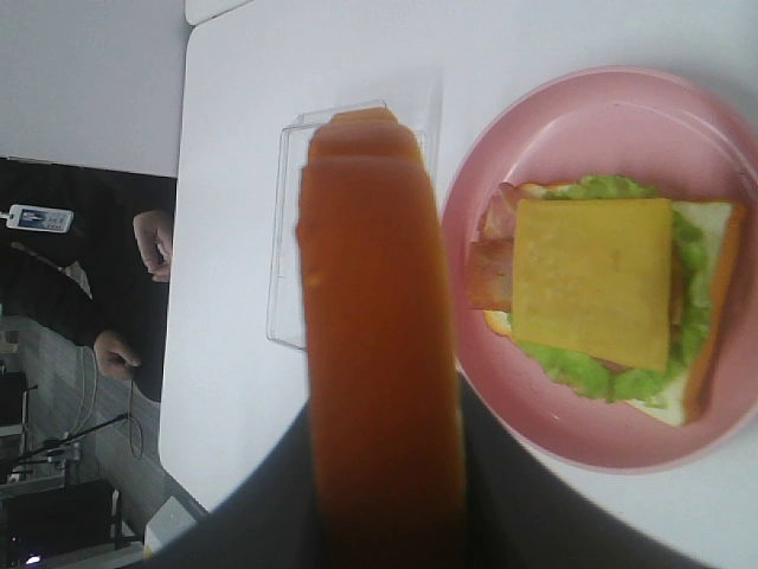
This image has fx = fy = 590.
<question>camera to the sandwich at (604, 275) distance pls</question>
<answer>29.6 cm</answer>
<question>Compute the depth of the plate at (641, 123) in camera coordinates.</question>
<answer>31.2 cm</answer>
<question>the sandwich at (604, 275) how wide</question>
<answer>13.4 cm</answer>
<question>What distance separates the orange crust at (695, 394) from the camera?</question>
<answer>27.6 cm</answer>
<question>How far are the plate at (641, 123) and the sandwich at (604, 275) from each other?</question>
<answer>8.4 cm</answer>
